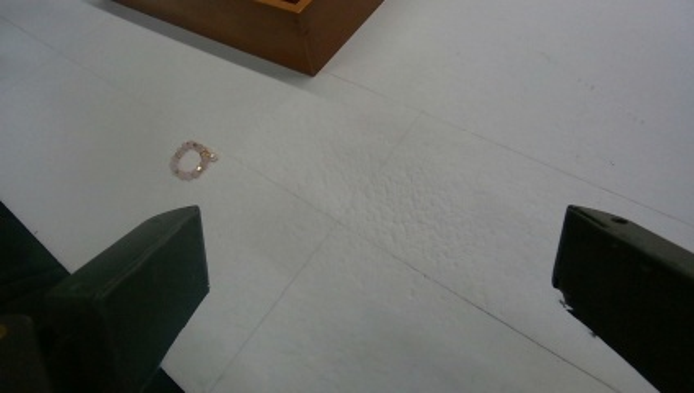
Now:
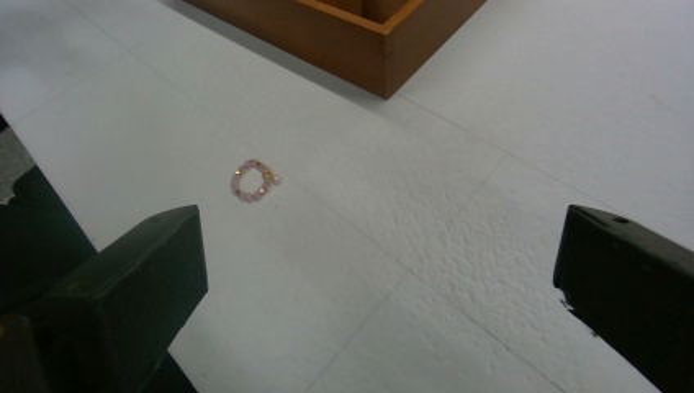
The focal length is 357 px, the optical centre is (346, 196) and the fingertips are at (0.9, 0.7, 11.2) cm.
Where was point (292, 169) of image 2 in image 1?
[227, 146]
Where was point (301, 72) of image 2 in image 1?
[232, 59]
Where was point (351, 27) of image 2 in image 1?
[267, 9]
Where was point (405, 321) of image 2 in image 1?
[335, 265]
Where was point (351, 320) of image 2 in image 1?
[287, 270]
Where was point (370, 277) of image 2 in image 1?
[303, 232]
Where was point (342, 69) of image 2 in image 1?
[269, 52]
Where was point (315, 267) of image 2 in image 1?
[252, 230]
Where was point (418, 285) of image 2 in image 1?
[346, 233]
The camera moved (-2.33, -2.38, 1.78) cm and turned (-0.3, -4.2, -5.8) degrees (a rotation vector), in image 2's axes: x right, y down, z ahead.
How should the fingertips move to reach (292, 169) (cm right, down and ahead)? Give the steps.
Same point in image 1: (227, 146)
Lens distortion: small
Corrected for the turn = (227, 146) rotated by (0.3, 4.2, 5.8) degrees = (261, 135)
Shift in y = 135 − 169 = -34 px
Pixels from centre = 135 − 196 = -61 px
Depth = (focal length × move down − pixels from centre × move ahead) ÷ shift = (357 × (-2.38) − (-61) × 1.78) ÷ (-34) = (-849.66 − (-108.58)) ÷ (-34) = -741.08 ÷ (-34) = 21.8 cm
Right of the camera = (x − centre x) × depth ÷ focal length = (292 − 346) × 21.8 ÷ 357 = -3.3 cm
Down from the camera = (y − centre y) × depth ÷ focal length = (169 − 196) × 21.8 ÷ 357 = -1.6 cm
From the fingertips = (right, down, depth) − fingertips = (-3.3, -1.6, 21.8) − (0.9, 0.7, 11.2) = (-4.2, -2.3, 10.6) cm
Is that point where the fingertips would close? no
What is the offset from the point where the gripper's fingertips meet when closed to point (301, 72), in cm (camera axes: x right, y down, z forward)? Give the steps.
Same point in image 1: (232, 59)
Lens distortion: small
Corrected for the turn = (232, 59) rotated by (0.3, 4.2, 5.8) degrees = (274, 50)
Shift in x = 274 − 301 = -27 px
Pixels from centre = 274 − 346 = -72 px
Depth = (focal length × move right − pixels from centre × move ahead) ÷ shift = (357 × (-2.33) − (-72) × 1.78) ÷ (-27) = (-831.81 − (-128.16)) ÷ (-27) = -703.65 ÷ (-27) = 26.1 cm
Right of the camera = (x − centre x) × depth ÷ focal length = (301 − 346) × 26.1 ÷ 357 = -3.3 cm
Down from the camera = (y − centre y) × depth ÷ focal length = (72 − 196) × 26.1 ÷ 357 = -9.1 cm
From the fingertips = (right, down, depth) − fingertips = (-3.3, -9.1, 26.1) − (0.9, 0.7, 11.2) = (-4.2, -9.8, 14.9) cm
Is that point where the fingertips would close? no
